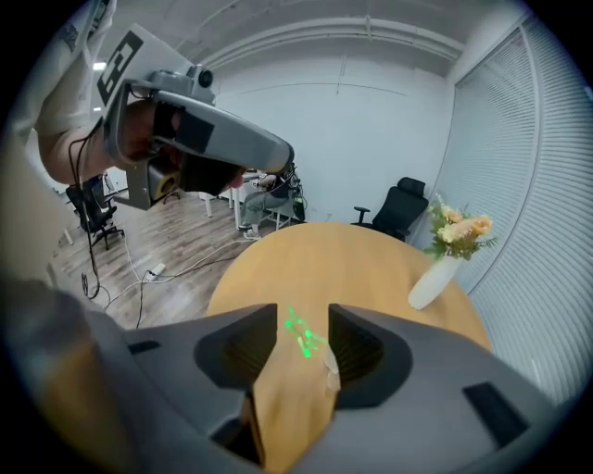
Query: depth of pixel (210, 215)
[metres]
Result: 2.13 metres
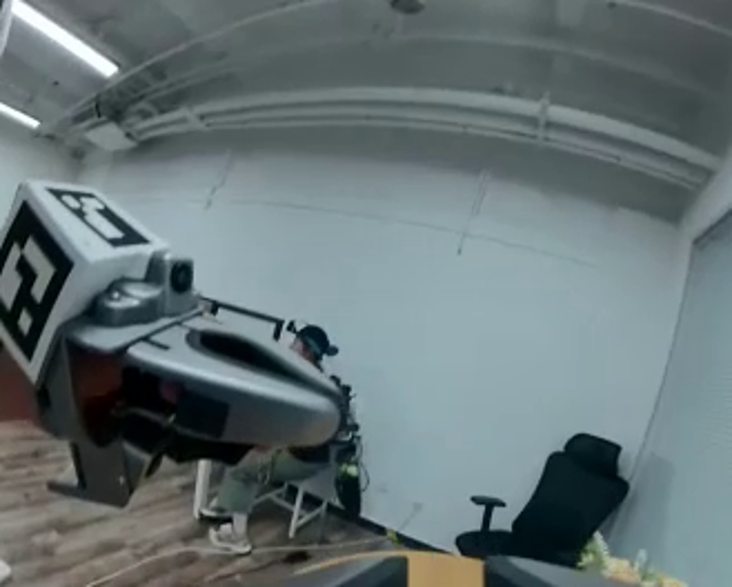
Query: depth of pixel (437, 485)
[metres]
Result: 1.89 metres
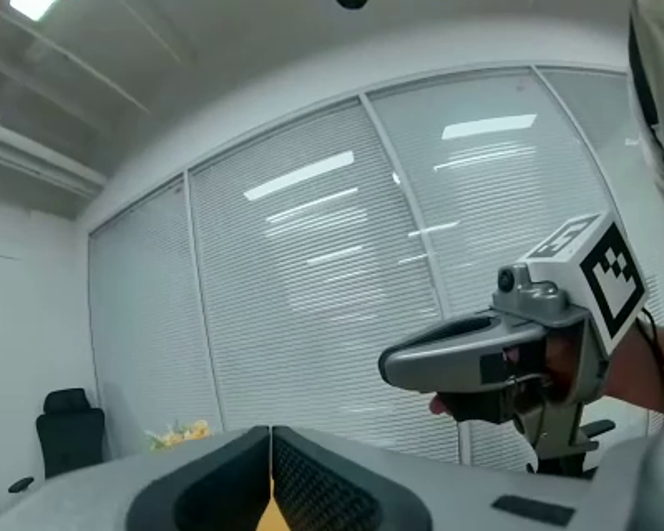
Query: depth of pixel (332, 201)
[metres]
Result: 1.21 metres
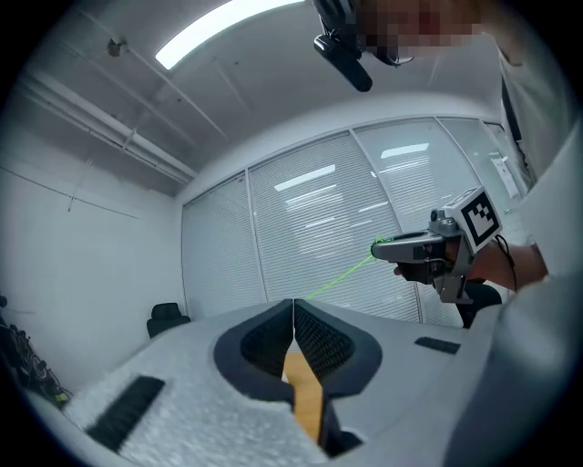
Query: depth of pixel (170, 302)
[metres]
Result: 1.22 metres
